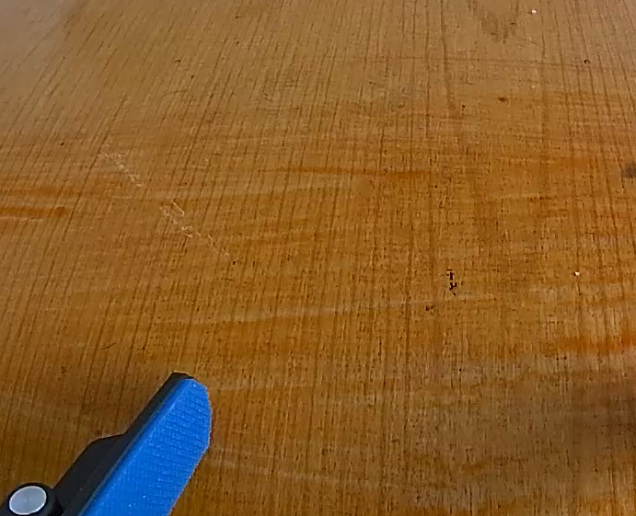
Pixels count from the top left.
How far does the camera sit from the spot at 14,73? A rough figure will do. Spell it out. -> Twenty-two centimetres.
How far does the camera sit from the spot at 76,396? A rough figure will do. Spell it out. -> Thirteen centimetres.
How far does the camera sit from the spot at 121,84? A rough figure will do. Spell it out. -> Nineteen centimetres.
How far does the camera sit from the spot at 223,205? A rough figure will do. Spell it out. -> Fifteen centimetres.
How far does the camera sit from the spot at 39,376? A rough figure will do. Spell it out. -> Thirteen centimetres.
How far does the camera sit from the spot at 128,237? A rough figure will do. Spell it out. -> Fifteen centimetres.
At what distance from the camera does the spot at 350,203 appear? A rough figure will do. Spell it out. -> Fourteen centimetres.
